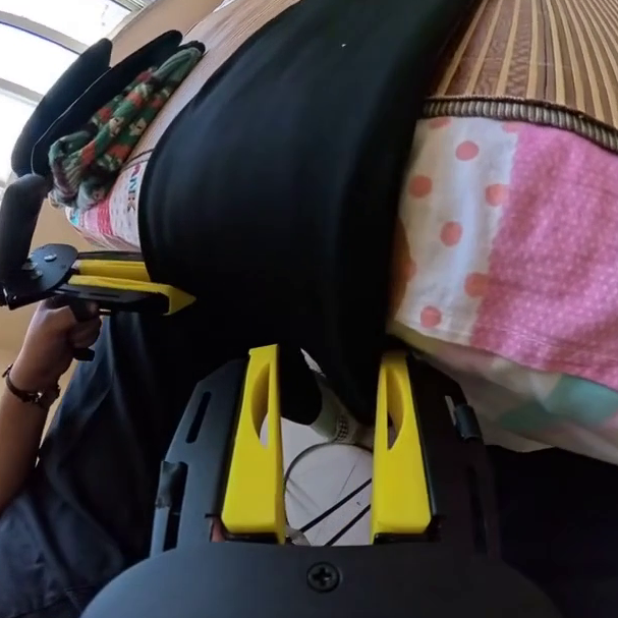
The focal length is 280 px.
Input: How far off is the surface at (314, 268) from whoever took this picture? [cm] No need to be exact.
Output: ~12 cm
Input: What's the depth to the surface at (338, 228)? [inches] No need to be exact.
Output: ~4 in
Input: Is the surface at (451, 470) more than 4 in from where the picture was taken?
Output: no
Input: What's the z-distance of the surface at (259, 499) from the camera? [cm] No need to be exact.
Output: ~6 cm
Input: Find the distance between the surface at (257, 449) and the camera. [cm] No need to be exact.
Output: ~7 cm
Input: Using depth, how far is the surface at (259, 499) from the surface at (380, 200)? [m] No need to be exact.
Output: ~0.10 m
